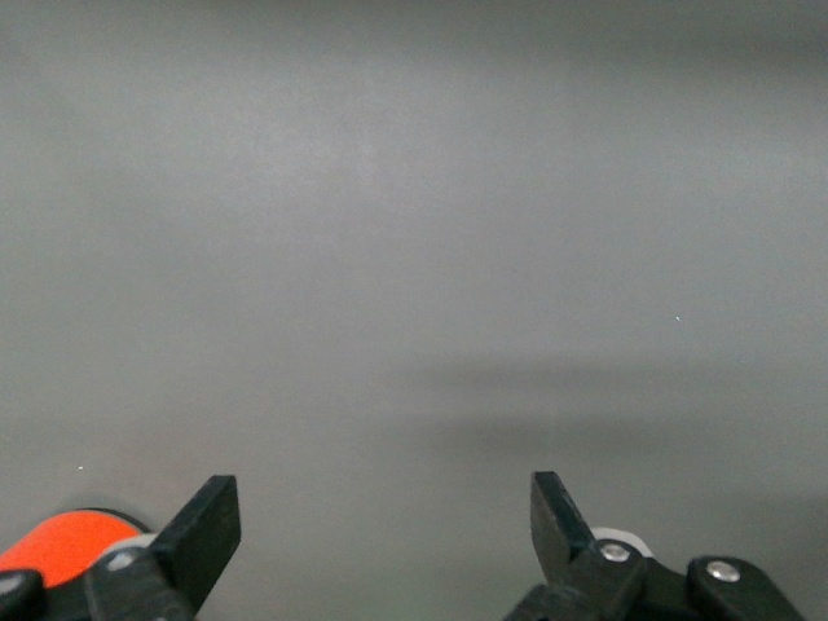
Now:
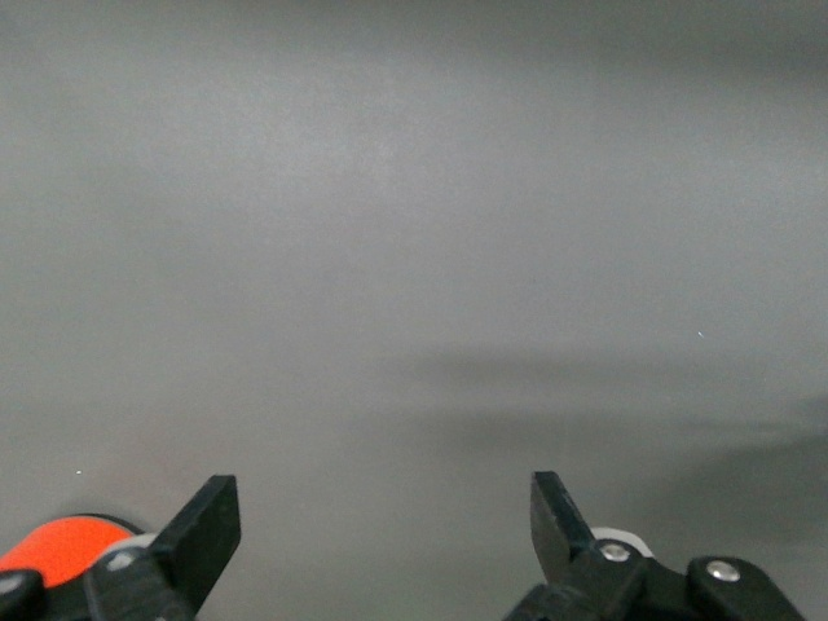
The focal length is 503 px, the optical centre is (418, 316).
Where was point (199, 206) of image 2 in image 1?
[191, 206]
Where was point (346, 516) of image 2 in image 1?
[339, 505]
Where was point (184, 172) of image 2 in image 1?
[176, 174]
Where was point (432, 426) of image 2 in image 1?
[421, 414]
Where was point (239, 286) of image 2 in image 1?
[231, 283]
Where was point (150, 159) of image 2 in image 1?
[143, 163]
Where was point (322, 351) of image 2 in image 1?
[313, 344]
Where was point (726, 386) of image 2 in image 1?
[705, 368]
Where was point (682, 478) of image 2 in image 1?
[666, 459]
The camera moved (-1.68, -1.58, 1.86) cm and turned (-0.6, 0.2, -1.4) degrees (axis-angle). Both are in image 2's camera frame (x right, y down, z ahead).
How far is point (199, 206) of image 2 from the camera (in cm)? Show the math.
In image 1: (191, 206)
Lens distortion: small
Corrected for the turn = (191, 206) rotated by (0.6, -0.2, 1.4) degrees = (191, 195)
Disparity in y = 195 - 206 = -11 px
Pixels from centre = 195 - 316 = -121 px
Depth = (focal length * move down - pixels from centre * move ahead) / disparity = (503 * (-1.58) - (-121) * 1.86) / (-11) = (-794.74 - (-225.06)) / (-11) = -569.68 / (-11) = 51.8 cm
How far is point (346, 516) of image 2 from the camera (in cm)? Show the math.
In image 1: (339, 505)
Lens distortion: small
Corrected for the turn = (339, 505) rotated by (0.6, -0.2, 1.4) degrees = (333, 497)
Disparity in y = 497 - 516 = -19 px
Pixels from centre = 497 - 316 = 181 px
Depth = (focal length * move down - pixels from centre * move ahead) / disparity = (503 * (-1.58) - 181 * 1.86) / (-19) = (-794.74 - 336.66) / (-19) = -1131.4 / (-19) = 59.5 cm
